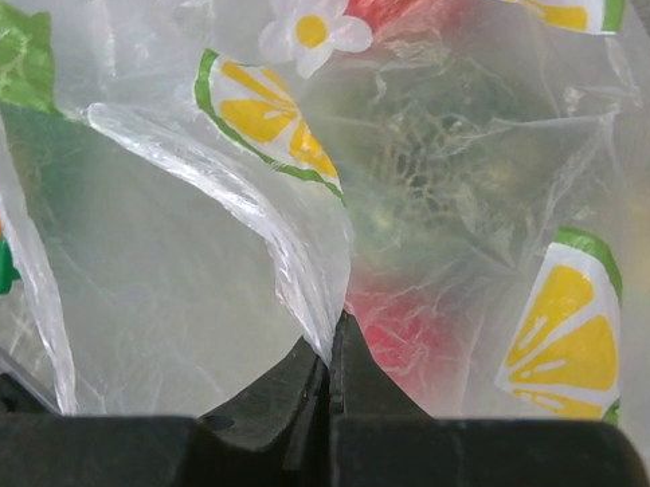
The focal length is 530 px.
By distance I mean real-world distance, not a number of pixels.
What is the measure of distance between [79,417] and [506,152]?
287 mm

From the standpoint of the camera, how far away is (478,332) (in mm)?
298

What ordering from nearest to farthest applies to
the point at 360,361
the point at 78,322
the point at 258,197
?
the point at 360,361 < the point at 258,197 < the point at 78,322

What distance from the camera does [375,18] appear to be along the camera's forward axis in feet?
1.025

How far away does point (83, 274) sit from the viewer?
8.97 inches

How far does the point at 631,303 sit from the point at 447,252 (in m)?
0.101

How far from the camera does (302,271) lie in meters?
0.130

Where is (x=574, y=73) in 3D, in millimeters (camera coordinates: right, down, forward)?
(129, -89, 269)

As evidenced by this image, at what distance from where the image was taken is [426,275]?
1.019ft

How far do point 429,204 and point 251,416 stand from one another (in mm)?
249

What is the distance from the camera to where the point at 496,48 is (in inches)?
11.41

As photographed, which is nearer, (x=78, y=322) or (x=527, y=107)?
(x=78, y=322)

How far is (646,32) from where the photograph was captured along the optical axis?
0.248 m

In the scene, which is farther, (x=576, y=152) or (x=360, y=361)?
(x=576, y=152)

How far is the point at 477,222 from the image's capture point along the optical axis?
0.300 meters

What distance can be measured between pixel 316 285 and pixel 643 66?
21.9 centimetres

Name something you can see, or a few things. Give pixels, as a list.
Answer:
- clear bag (183,263)

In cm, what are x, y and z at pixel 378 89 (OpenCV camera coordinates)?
(3.2, -9.2, 31.8)
